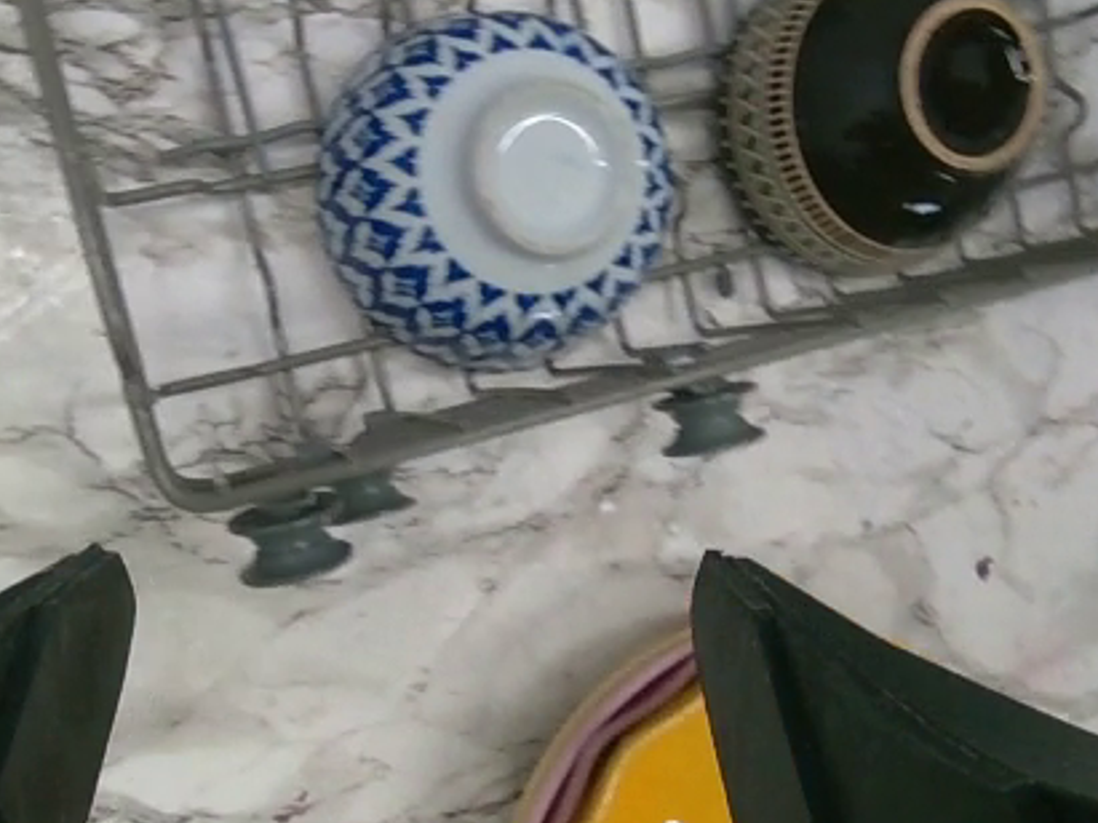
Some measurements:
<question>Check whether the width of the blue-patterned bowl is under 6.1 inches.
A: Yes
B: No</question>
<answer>A</answer>
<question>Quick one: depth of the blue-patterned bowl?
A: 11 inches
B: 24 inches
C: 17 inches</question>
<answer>A</answer>
